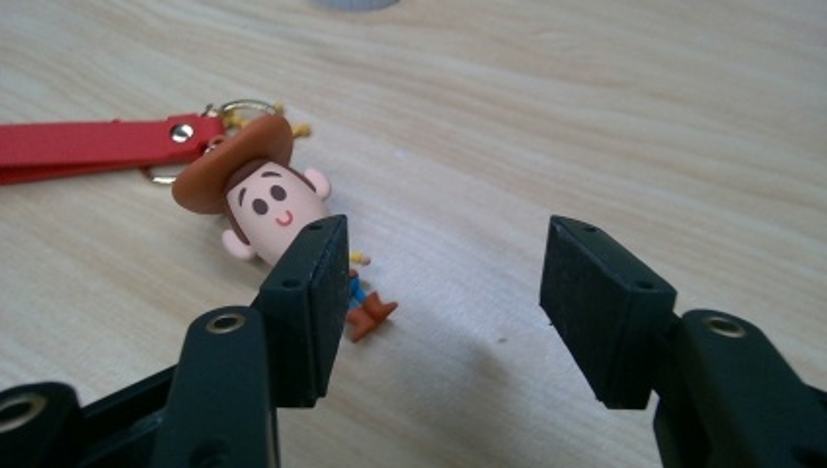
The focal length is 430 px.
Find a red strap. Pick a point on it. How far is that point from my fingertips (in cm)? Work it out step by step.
Where the fingertips would meet: pixel (446, 258), depth ≈ 11.2 cm
Red strap: pixel (47, 151), depth ≈ 13.8 cm
Ahead = object depth - fingertip depth = 13.8 - 11.2 = 2.6 cm
Right of the fingertips ≈ -12.9 cm
Down from the fingertips ≈ -3.4 cm
Straight-line distance = √(ahead² + right² + down²) = √(2.6² + (-12.9)² + (-3.4)²) = 13.6 cm
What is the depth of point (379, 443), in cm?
10.9
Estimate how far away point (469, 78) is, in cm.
18.8
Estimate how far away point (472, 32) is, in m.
0.206
